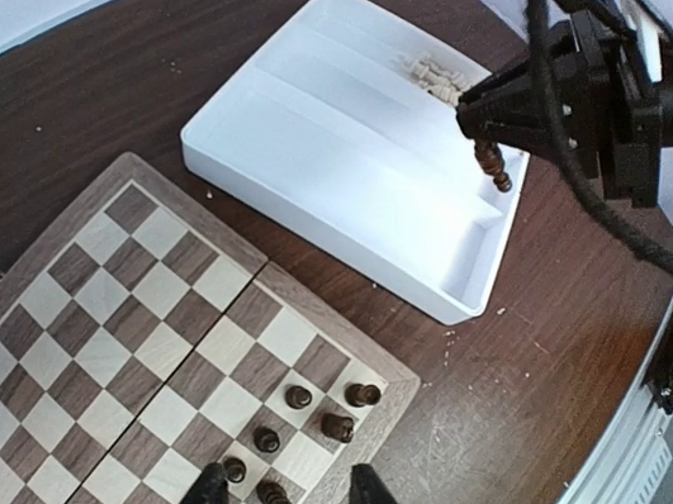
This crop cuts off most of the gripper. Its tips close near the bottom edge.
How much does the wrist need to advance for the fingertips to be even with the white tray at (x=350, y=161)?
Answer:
That'd be 310 mm.
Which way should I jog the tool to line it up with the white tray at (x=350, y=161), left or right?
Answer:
Right for the white tray at (x=350, y=161).
